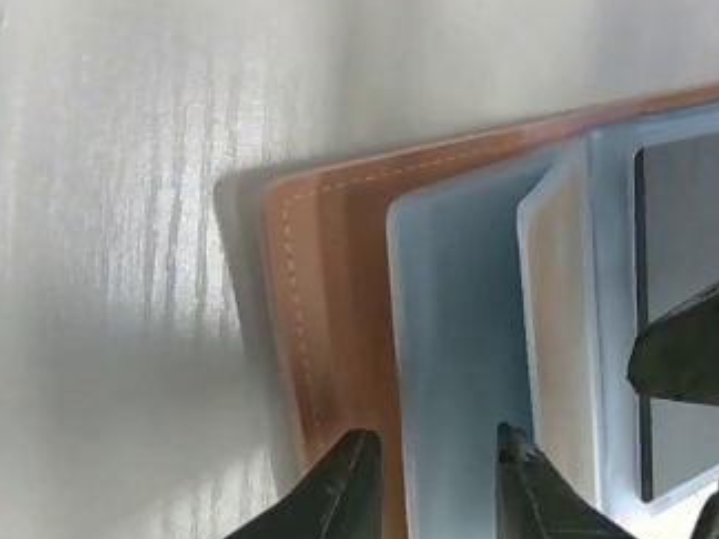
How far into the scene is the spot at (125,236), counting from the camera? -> 5.5 in
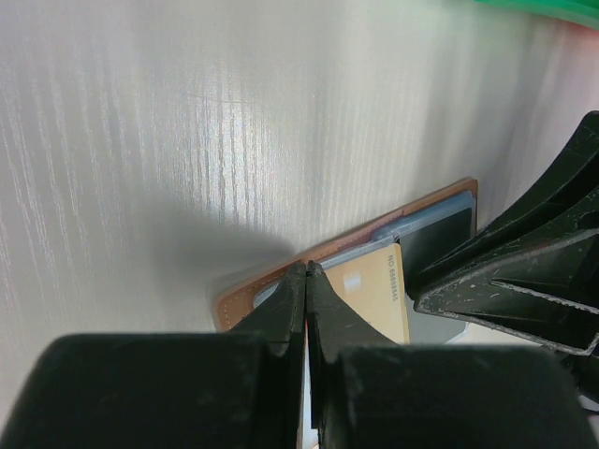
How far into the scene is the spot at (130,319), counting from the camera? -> 4.8 in
